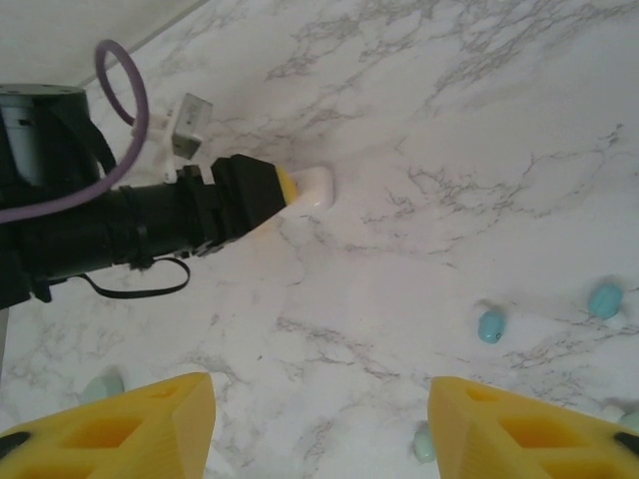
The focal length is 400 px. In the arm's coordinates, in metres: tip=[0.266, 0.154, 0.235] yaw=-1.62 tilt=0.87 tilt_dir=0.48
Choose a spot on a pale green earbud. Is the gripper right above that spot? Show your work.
Pale green earbud: at (424, 442)
Going straight down, the gripper lands at: (482, 364)
Error right in the image ≈ -0.044 m
Error up in the image ≈ -0.056 m
Image right, in the arm's axes = (cos(yaw), sin(yaw)) = (cos(-1.62), sin(-1.62)) = (-0.049, -0.999)
Image up, in the arm's axes = (-sin(yaw), cos(yaw)) = (0.999, -0.049)
Move = error right × image right + error up × image up = -0.044 × (-0.049, -0.999) + (-0.056) × (0.999, -0.049) = (-0.054, 0.047) m
Target = tip + move = (0.266, 0.154) + (-0.054, 0.047) = (0.212, 0.201) m
Distance to move = √((-0.054)² + 0.047²) = 0.072 m
Lined up (within 0.02 m)? 0.072 ≥ 0.02, so no
